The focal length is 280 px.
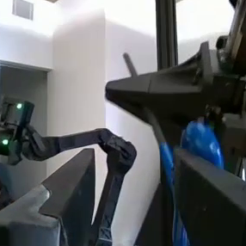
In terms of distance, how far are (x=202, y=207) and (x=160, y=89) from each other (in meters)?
0.12

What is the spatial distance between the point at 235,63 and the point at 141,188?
8.728ft

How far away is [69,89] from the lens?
8.171ft

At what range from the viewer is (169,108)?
0.638ft

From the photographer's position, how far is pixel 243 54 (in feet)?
0.54

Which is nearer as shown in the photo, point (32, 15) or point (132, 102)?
point (132, 102)

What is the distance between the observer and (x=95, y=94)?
2263mm

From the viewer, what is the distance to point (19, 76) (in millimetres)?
2545

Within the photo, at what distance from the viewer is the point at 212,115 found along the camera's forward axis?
0.615 ft

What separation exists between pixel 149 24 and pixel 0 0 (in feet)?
4.47

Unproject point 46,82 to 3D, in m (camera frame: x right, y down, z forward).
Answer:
(-0.767, -0.408, 2.728)

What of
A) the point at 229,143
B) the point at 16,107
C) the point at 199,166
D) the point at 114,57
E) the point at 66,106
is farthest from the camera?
the point at 66,106

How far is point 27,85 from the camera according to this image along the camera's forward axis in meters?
2.59

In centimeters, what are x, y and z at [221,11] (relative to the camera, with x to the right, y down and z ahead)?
(86.5, -98.3, 245.4)

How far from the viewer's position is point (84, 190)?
0.08 m

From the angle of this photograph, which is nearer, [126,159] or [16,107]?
[16,107]

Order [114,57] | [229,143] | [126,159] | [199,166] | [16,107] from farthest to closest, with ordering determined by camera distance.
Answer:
[114,57]
[126,159]
[16,107]
[229,143]
[199,166]

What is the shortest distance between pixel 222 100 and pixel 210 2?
2685 millimetres

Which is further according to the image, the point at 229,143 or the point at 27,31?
the point at 27,31

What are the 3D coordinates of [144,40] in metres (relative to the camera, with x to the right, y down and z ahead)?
(0.198, -0.749, 2.524)

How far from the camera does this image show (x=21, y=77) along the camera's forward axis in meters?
2.55

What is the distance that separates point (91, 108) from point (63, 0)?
120.3cm

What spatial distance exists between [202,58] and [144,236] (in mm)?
2881
